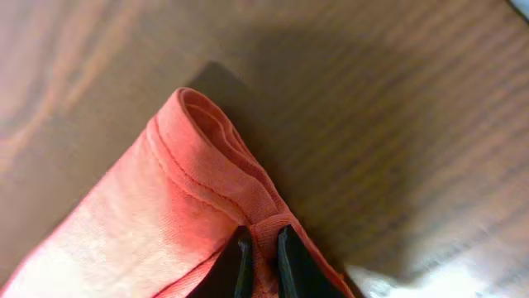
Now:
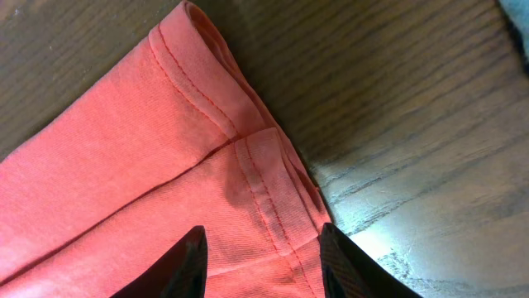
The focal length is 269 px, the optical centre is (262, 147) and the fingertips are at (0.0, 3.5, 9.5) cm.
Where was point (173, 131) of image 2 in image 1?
[175, 224]
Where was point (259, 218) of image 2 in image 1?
out of view
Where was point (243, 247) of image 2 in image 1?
out of view
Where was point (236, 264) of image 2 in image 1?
out of view
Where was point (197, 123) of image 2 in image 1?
[199, 213]
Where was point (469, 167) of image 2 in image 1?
out of view
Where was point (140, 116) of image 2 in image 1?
[141, 210]
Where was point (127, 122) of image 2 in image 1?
[130, 217]
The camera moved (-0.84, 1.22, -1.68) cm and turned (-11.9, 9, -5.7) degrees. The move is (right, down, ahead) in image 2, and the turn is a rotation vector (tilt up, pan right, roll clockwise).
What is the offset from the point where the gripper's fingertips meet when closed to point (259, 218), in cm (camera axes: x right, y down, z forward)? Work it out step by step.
Match in image 1: out of view, so can't triangulate
Estimated depth ≈ 12.3 cm
Right of the camera = (x - centre x) * depth / focal length = (259 - 262) * 12.3 / 269 = -0.1 cm
Down from the camera = (y - centre y) * depth / focal length = (218 - 147) * 12.3 / 269 = 3.2 cm
From the fingertips = (right, down, depth) - fingertips = (-0.1, 3.2, 12.3) - (0.0, 3.5, 9.5) = (-0.1, -0.3, 2.8) cm
Between the fingers? no
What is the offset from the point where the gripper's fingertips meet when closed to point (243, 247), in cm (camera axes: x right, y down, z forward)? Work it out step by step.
Match in image 1: out of view, so can't triangulate
Estimated depth ≈ 12.9 cm
Right of the camera = (x - centre x) * depth / focal length = (243 - 262) * 12.9 / 269 = -0.9 cm
Down from the camera = (y - centre y) * depth / focal length = (247 - 147) * 12.9 / 269 = 4.8 cm
From the fingertips = (right, down, depth) - fingertips = (-0.9, 4.8, 12.9) - (0.0, 3.5, 9.5) = (-0.9, 1.3, 3.4) cm
Between the fingers? no
